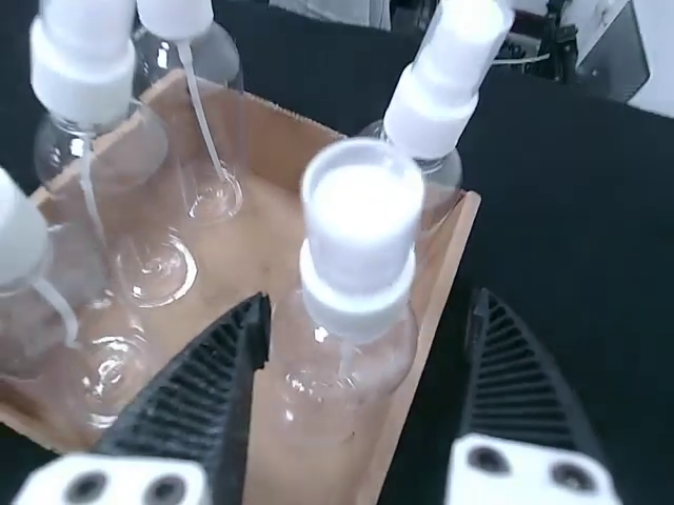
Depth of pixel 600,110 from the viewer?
31.7 centimetres.

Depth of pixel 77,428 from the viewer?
18.4 centimetres.

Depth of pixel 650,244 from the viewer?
26.4 centimetres.

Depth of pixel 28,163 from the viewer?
24.7 centimetres.

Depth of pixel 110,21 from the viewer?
10.6 centimetres.

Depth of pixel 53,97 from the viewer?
11.8 centimetres.

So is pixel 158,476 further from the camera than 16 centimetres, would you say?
No.

